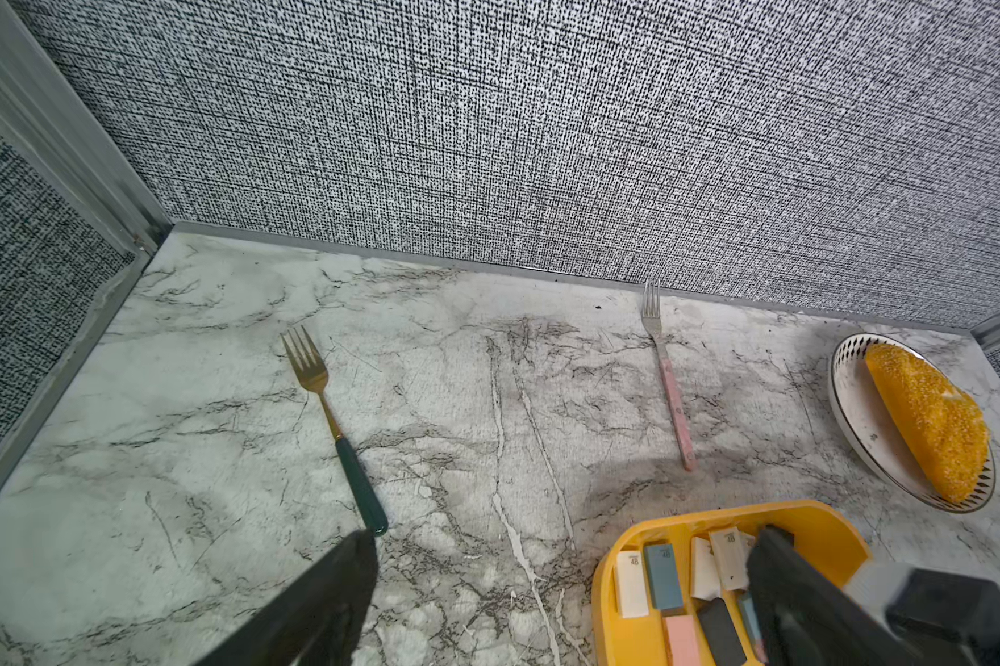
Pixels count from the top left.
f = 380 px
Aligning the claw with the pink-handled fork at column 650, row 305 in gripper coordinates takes 12 cm right and 10 cm down.
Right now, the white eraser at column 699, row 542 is 29 cm from the gripper tips.
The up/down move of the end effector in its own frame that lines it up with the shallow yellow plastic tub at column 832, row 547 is 23 cm down.
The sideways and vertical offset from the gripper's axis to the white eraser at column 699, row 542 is 13 cm right and 22 cm down.
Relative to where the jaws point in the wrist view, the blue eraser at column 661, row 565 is 21 cm down.
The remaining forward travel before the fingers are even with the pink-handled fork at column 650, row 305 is 37 cm.
